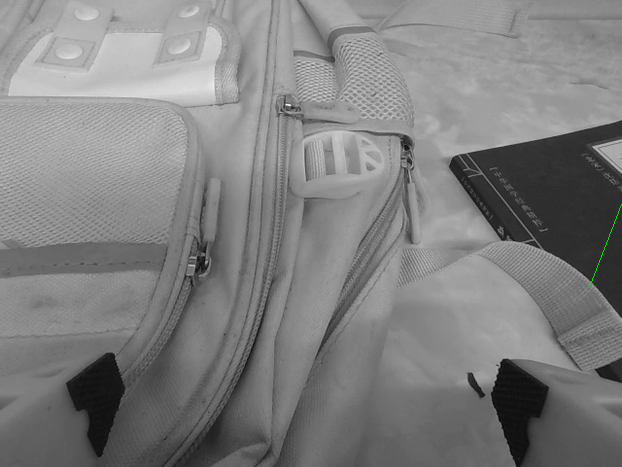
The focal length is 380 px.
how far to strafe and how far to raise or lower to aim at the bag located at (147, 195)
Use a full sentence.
Aiming the tool tip at the bag located at (147, 195) without moving forward requires 5.8 centimetres to the left and 2.5 centimetres up.
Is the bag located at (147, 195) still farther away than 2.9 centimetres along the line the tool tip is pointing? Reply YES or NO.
YES
